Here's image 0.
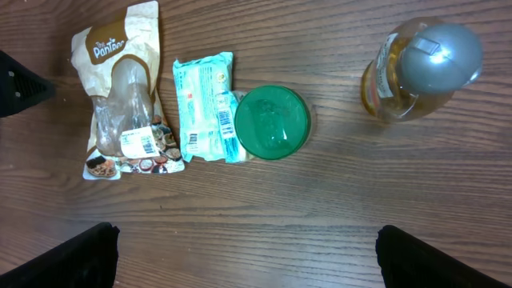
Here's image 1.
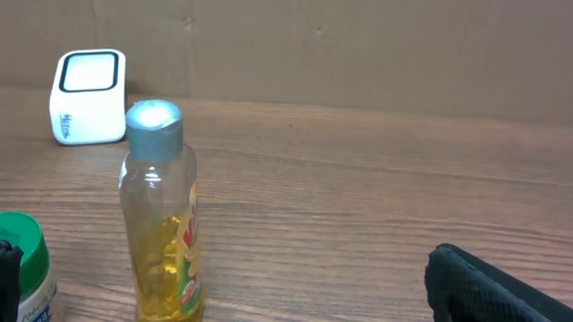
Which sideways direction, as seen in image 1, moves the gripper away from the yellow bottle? right
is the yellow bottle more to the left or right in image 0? right
